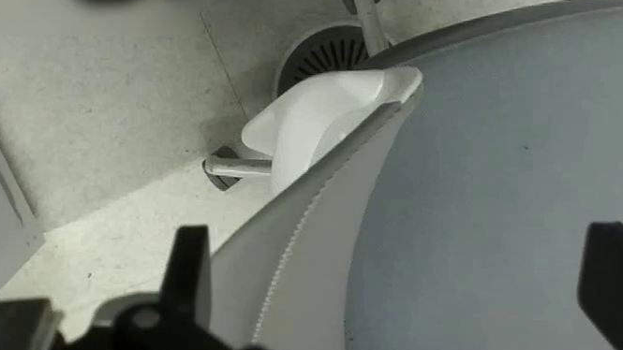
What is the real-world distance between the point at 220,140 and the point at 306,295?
0.94 metres

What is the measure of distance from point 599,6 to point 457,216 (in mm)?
233

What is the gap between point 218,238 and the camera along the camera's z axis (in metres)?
1.24

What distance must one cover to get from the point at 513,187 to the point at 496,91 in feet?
0.31

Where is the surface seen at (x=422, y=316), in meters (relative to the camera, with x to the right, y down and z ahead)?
(0.112, 0.144, 0.704)

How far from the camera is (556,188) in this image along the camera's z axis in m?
0.67

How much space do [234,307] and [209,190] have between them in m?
0.98

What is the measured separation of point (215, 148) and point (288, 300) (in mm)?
955

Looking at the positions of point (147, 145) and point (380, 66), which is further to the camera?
point (147, 145)

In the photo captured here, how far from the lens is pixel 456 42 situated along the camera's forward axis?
643 millimetres

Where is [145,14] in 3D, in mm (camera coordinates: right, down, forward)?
(-280, -271, 1146)

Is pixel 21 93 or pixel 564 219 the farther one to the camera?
pixel 21 93

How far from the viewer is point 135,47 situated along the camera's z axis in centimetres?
115.7

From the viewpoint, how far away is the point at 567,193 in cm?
66.9

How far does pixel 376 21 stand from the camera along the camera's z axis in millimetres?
1036

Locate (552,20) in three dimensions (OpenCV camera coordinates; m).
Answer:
(0.218, -0.141, 0.638)

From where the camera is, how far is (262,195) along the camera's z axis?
4.007 feet

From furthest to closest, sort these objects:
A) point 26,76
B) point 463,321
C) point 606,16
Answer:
point 26,76 → point 463,321 → point 606,16

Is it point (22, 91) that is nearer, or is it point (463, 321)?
point (463, 321)

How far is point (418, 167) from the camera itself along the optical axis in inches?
26.05

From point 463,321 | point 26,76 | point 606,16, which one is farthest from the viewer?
point 26,76

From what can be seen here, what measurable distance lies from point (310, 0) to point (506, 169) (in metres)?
0.60

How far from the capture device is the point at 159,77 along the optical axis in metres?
1.17
